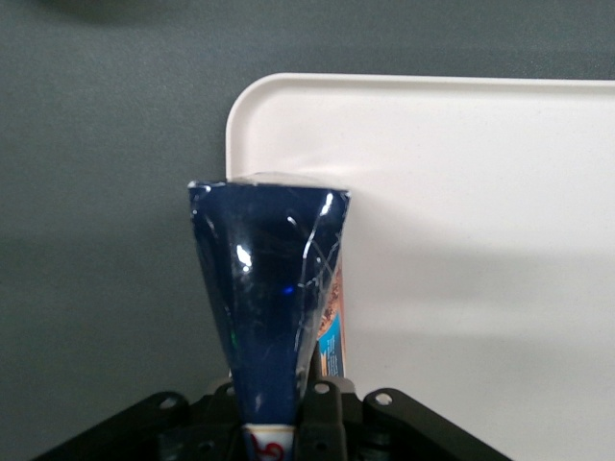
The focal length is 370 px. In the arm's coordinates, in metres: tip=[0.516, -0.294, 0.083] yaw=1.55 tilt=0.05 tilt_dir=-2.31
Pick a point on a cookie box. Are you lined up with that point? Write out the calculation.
Cookie box: at (332, 335)
Spot straight below the gripper: (293, 308)
Offset right in the image ≈ 0.022 m
Offset up in the image ≈ 0.002 m
Image right, in the arm's axes = (cos(yaw), sin(yaw)) = (cos(1.55), sin(1.55)) = (0.021, 1.000)
Image up, in the arm's axes = (-sin(yaw), cos(yaw)) = (-1.000, 0.021)
Move = offset right × image right + offset up × image up = 0.022 × (0.021, 1.000) + 0.002 × (-1.000, 0.021) = (-0.002, 0.022) m
Target = tip + move = (0.516, -0.294) + (-0.002, 0.022) = (0.514, -0.272) m
Distance to move = √((-0.002)² + 0.022²) = 0.022 m
Lined up (within 0.02 m)? 0.022 ≥ 0.02, so no
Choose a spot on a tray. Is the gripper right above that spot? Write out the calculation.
Tray: at (480, 241)
Spot straight below the gripper: (293, 308)
Offset right in the image ≈ 0.109 m
Offset up in the image ≈ 0.040 m
Image right, in the arm's axes = (cos(yaw), sin(yaw)) = (cos(1.55), sin(1.55)) = (0.021, 1.000)
Image up, in the arm's axes = (-sin(yaw), cos(yaw)) = (-1.000, 0.021)
Move = offset right × image right + offset up × image up = 0.109 × (0.021, 1.000) + 0.040 × (-1.000, 0.021) = (-0.038, 0.110) m
Target = tip + move = (0.516, -0.294) + (-0.038, 0.110) = (0.478, -0.184) m
Distance to move = √((-0.038)² + 0.110²) = 0.116 m
Lined up (within 0.02 m)? 0.116 ≥ 0.02, so no
